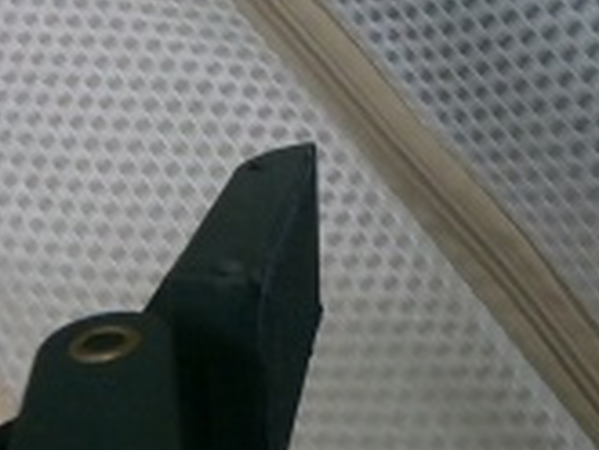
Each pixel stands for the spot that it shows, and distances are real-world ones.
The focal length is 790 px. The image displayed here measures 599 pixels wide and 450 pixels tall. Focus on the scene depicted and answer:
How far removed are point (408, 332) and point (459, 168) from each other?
3.5 cm

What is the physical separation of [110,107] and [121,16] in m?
0.022

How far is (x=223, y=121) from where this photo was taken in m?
0.170

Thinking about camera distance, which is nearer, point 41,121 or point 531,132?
point 531,132

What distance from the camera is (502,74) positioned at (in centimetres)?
14.9

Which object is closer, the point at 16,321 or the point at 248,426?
the point at 248,426

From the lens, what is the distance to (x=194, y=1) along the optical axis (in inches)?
7.16

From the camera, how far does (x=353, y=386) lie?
0.481 ft

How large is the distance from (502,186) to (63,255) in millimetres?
90

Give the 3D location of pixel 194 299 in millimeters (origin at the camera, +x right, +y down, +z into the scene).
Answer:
(-9, 7, 75)

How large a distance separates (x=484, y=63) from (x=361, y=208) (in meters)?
0.038

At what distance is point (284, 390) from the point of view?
0.082 meters

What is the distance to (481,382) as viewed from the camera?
14.1 centimetres

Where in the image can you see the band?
(451, 212)

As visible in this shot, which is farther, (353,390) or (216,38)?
(216,38)

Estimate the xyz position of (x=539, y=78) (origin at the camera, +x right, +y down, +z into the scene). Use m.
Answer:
(0.045, -0.028, 0.143)

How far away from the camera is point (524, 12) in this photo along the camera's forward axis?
0.472 ft

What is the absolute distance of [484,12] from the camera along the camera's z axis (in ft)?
0.492
